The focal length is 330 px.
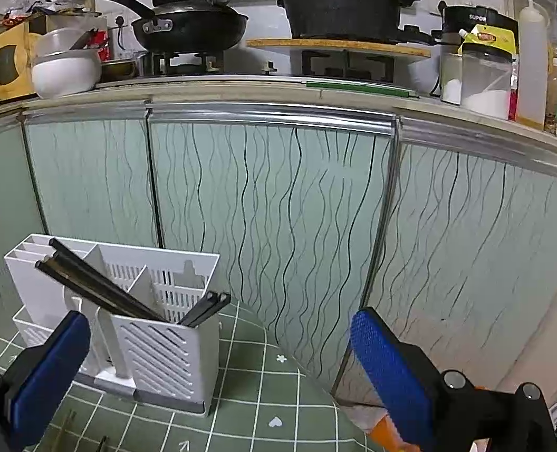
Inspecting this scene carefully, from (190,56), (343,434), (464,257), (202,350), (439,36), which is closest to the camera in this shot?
(202,350)

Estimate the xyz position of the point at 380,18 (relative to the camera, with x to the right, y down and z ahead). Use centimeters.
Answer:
(24.9, -45.3, 59.0)

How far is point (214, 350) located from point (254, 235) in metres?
0.31

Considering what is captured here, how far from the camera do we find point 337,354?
69.6 centimetres

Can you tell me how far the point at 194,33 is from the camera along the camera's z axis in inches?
26.93

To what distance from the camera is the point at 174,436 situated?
29.8 cm

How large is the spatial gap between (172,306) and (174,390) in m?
0.10

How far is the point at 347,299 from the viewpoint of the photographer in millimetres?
624

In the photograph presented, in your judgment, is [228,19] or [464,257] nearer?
[464,257]

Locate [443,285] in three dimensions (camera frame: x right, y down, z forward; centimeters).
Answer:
(30.9, 10.7, 53.9)

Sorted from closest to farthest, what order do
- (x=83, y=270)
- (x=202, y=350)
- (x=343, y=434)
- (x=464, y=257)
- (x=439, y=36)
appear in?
(x=83, y=270), (x=202, y=350), (x=343, y=434), (x=464, y=257), (x=439, y=36)

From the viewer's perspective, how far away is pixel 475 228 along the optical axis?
18.91 inches

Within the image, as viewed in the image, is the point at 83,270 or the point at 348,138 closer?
the point at 83,270

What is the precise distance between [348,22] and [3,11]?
1.26 m

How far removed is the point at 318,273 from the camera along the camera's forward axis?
0.62 metres

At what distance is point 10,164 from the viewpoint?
64.7 centimetres

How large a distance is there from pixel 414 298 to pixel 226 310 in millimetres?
350

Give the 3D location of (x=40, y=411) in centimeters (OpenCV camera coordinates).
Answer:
(-6.0, 5.0, 5.8)

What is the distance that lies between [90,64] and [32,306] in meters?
0.62

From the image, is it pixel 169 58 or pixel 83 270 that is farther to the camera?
pixel 169 58

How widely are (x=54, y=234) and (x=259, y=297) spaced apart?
2.157ft

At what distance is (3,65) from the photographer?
2.468 feet

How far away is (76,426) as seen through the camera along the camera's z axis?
0.903ft
